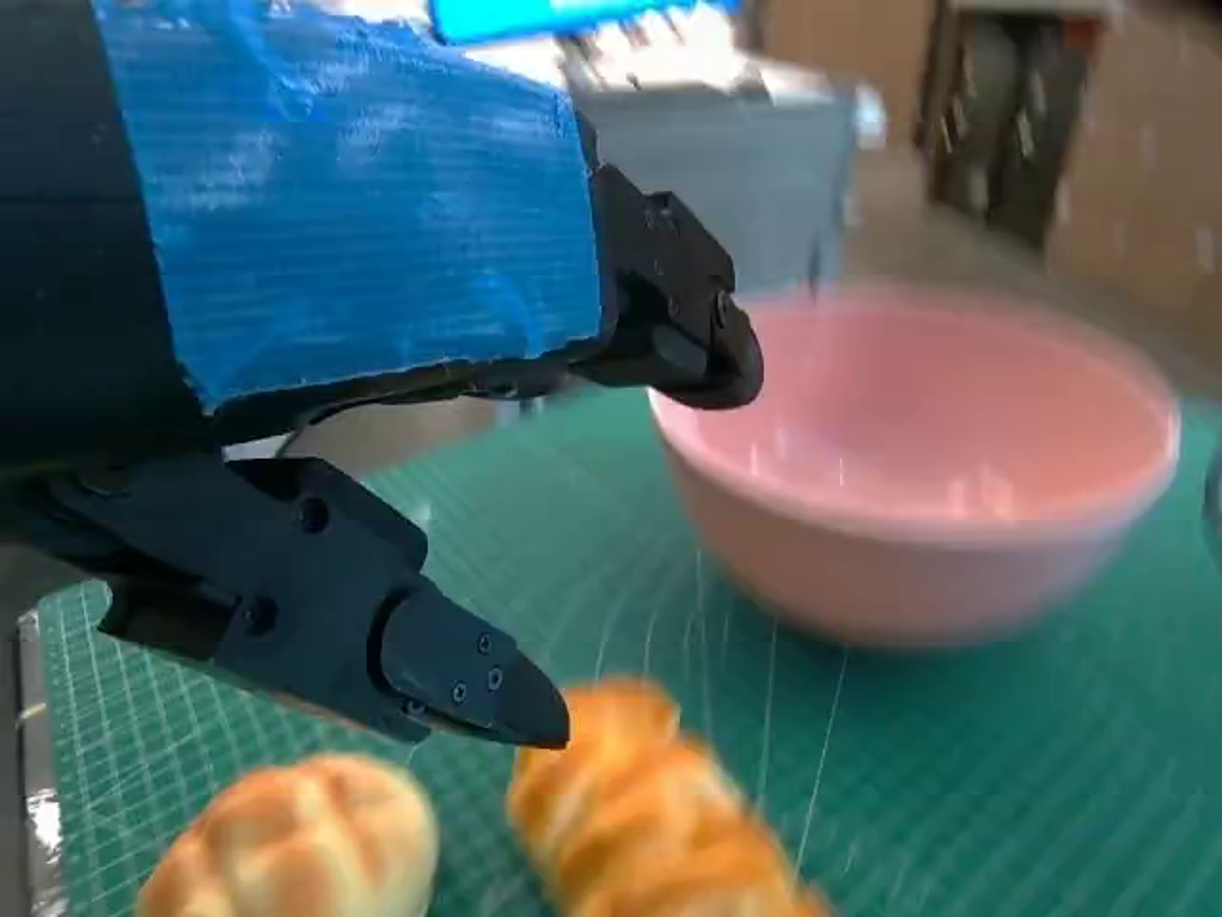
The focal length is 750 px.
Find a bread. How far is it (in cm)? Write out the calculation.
Pixel: (329, 835)
Edges: (180, 835), (438, 835)
Size in pixels = 438 - 180 = 258 px
Actual size ≈ 7.1 cm
Distance from the camera = focal length · actual size / size in pixels = 750 · 7.1 / 258 = 20.6 cm
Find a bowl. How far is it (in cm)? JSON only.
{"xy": [944, 457], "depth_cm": 37.4}
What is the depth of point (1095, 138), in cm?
247.4
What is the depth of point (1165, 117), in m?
2.215
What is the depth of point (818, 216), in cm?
114.0
